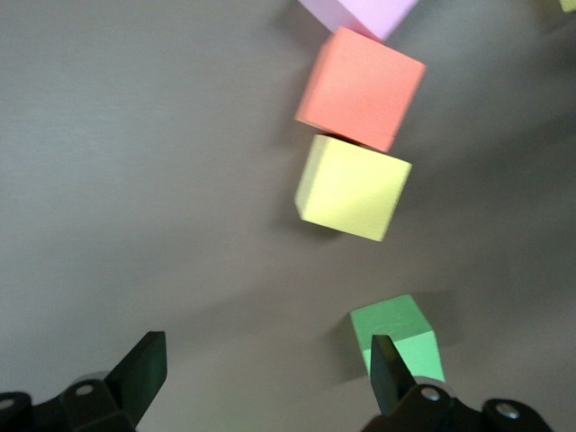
### Which way must the camera pan, right or left, for the green block located at column 399, row 319 to leave the frame without ever passing the middle?
left

### Would it be wrong to say the gripper is to the right of the green block located at column 399, row 319 in the wrist camera image?
yes

